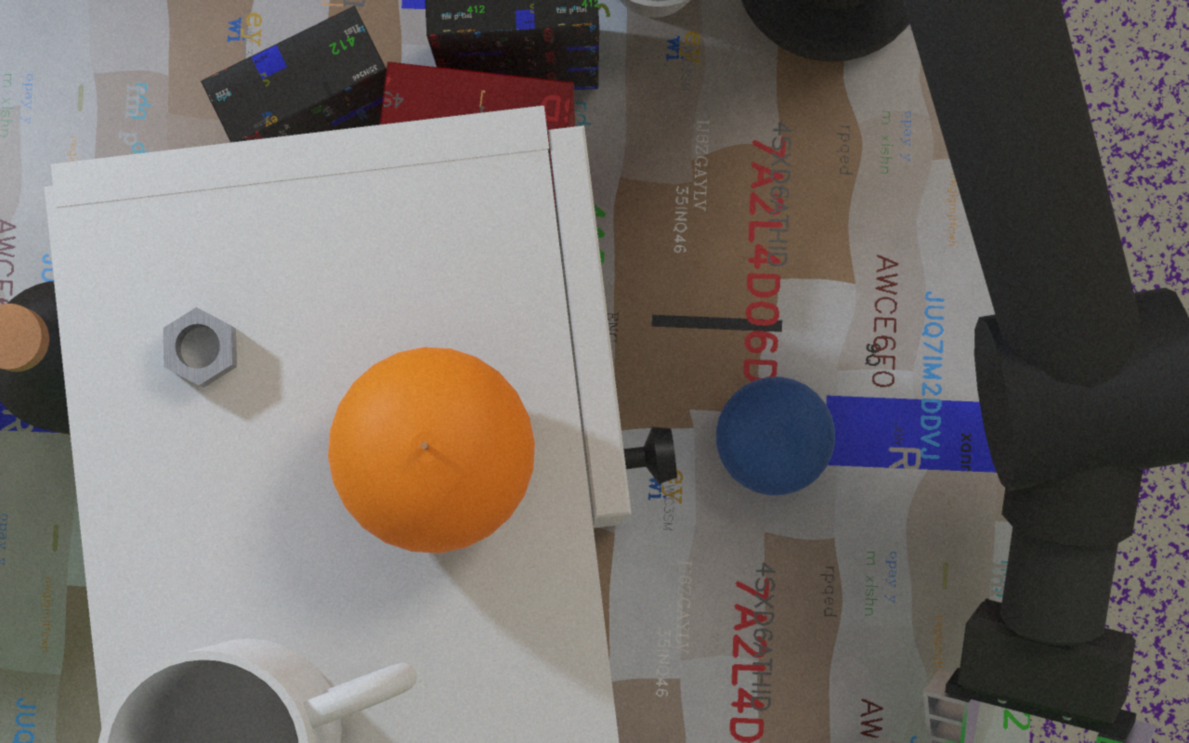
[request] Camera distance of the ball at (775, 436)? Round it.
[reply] about 1.4 m
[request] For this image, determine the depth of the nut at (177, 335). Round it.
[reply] about 1.0 m
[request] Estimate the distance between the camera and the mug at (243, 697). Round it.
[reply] about 1.0 m
